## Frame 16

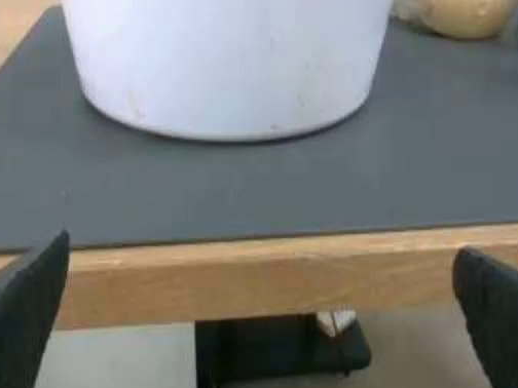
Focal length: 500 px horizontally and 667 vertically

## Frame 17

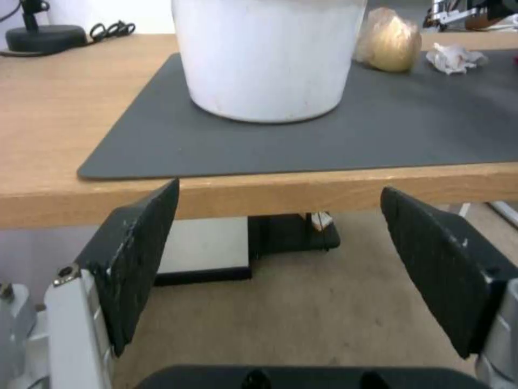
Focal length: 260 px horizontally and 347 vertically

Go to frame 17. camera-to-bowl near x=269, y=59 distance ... 23.2 cm
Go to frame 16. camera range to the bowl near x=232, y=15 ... 23.9 cm
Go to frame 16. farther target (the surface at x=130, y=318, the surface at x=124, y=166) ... the surface at x=124, y=166
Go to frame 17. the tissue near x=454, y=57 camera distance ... 43.7 cm
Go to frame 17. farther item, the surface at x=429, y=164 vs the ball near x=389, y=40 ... the ball near x=389, y=40
